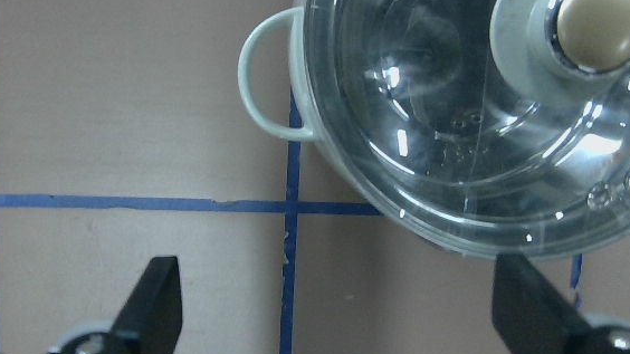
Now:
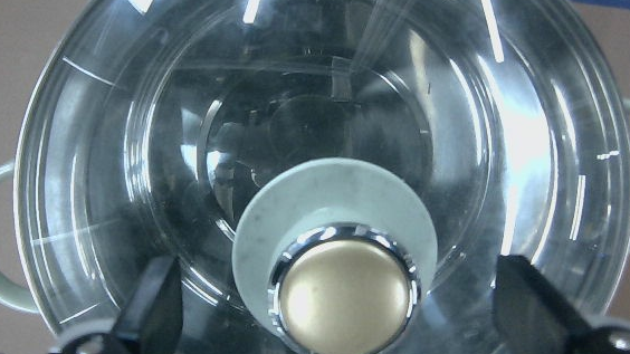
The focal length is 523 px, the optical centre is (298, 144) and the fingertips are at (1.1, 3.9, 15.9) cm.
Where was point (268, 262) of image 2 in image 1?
[521, 29]
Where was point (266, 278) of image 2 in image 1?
[523, 38]
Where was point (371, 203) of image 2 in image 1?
out of view
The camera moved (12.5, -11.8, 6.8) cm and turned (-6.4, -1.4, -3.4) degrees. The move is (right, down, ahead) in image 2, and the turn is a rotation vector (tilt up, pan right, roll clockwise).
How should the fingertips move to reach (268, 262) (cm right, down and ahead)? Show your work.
In image 1: (521, 29)
Lens distortion: small
Without the rotation = (521, 29) rotated by (6.4, 1.4, 3.4) degrees = (552, -21)
Shift in x = 552 − 268 = 284 px
Pixels from centre = 552 − 298 = 254 px
Depth = (focal length × move right − pixels from centre × move ahead) / shift = (523 × 12.5 − 254 × 6.8) / 284 = (6537.5 − 1727.2) / 284 = 4810.3 / 284 = 16.9 cm
Right of the camera = (x − centre x) × depth / focal length = (268 − 298) × 16.9 / 523 = -1.0 cm
Down from the camera = (y − centre y) × depth / focal length = (262 − 144) × 16.9 / 523 = 3.8 cm
From the fingertips = (right, down, depth) − fingertips = (-1.0, 3.8, 16.9) − (1.1, 3.9, 15.9) = (-2.1, -0.1, 1.0) cm
Between the fingers? maybe
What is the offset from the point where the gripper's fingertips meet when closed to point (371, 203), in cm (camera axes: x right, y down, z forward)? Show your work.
In image 1: out of view, so can't triangulate
Depth by eye ≈ 16.1 cm
Right of the camera = (x − centre x) × depth / focal length = (371 − 298) × 16.1 / 523 = 2.2 cm
Down from the camera = (y − centre y) × depth / focal length = (203 − 144) × 16.1 / 523 = 1.8 cm
From the fingertips = (right, down, depth) − fingertips = (2.2, 1.8, 16.1) − (1.1, 3.9, 15.9) = (1.1, -2.1, 0.2) cm
Between the fingers? no
